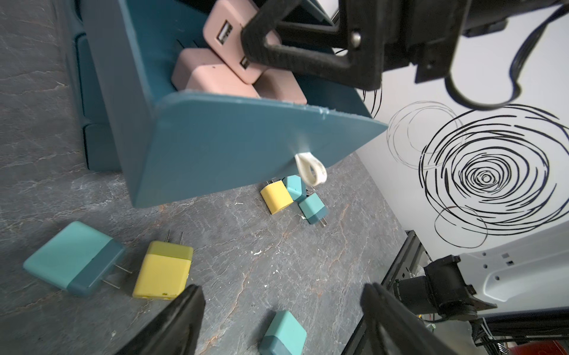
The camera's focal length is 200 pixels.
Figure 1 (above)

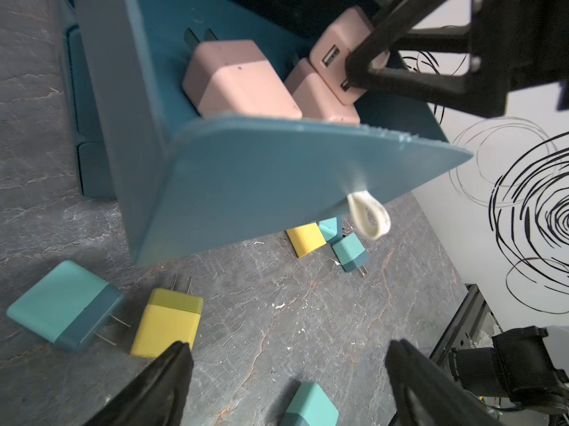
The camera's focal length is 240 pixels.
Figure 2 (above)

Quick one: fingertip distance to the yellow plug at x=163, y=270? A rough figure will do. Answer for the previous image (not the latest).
roughly 147 millimetres
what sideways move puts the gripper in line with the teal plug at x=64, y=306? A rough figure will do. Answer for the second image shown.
144 millimetres left
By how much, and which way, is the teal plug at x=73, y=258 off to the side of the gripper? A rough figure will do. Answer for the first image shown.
163 millimetres left
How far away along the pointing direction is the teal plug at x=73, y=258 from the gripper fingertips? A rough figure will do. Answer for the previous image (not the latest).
roughly 50 millimetres
